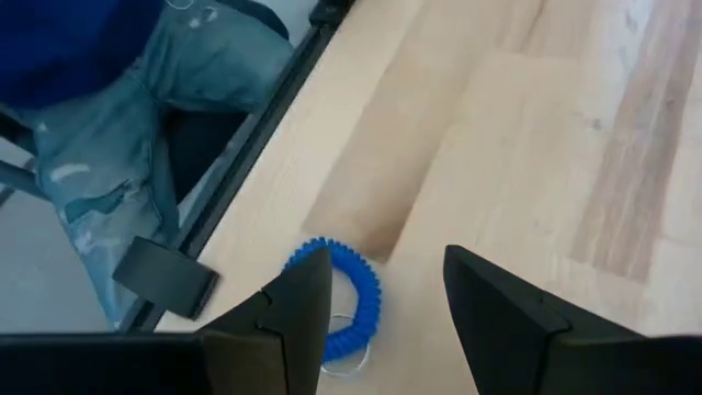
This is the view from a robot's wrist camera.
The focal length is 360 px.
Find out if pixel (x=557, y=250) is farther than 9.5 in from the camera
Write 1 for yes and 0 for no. 0
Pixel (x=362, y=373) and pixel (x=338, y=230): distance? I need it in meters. That's roughly 0.06 m.
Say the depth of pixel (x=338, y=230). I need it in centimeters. Estimated at 17 cm.
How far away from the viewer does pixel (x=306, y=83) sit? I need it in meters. Roughly 0.21 m.
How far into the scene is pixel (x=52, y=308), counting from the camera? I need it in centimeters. 113 cm or so.
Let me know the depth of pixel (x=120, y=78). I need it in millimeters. Depth: 380 mm.
